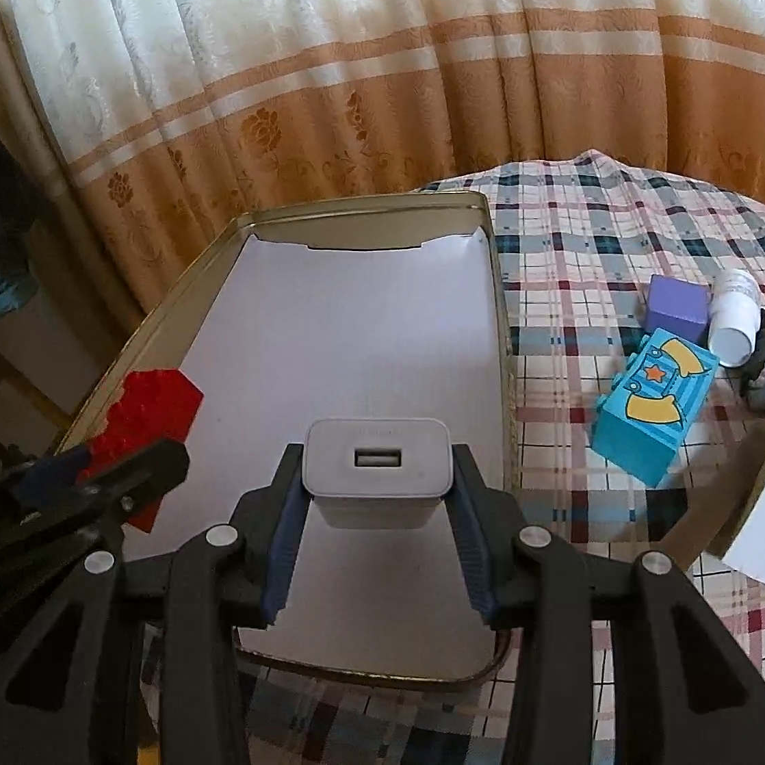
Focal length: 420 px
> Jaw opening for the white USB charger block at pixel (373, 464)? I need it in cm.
3.9
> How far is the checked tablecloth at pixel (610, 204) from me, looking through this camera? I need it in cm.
31.0
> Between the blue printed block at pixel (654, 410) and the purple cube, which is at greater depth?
purple cube
